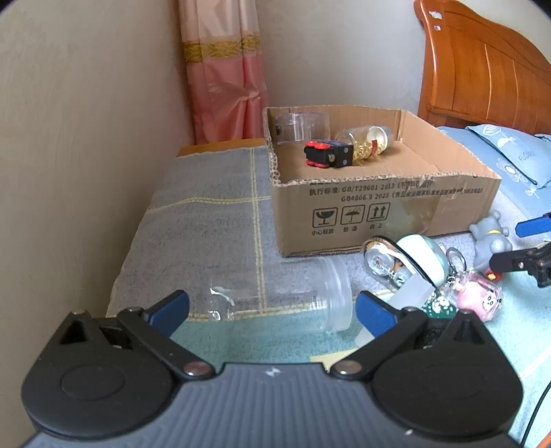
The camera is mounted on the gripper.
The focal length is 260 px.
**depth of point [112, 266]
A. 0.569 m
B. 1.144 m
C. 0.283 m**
C. 0.283 m

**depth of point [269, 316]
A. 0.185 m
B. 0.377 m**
A. 0.185 m

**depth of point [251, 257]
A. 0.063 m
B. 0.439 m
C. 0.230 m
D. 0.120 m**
C. 0.230 m

